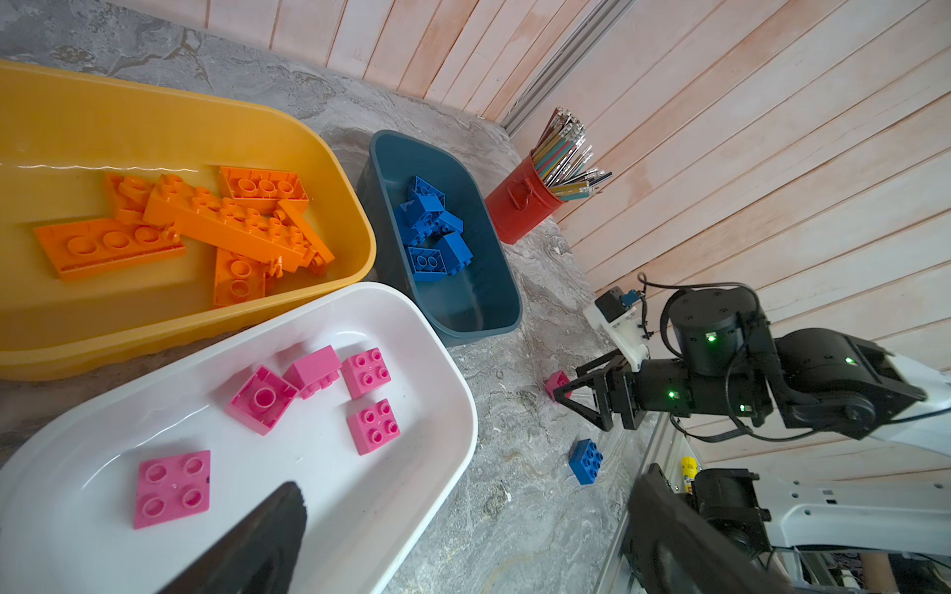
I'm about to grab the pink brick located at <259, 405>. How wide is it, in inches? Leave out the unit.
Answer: 1.3
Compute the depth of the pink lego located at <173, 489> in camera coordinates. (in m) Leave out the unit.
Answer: 0.186
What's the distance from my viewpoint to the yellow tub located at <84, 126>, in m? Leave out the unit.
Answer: 0.219
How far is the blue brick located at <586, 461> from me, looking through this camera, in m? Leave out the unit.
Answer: 0.436
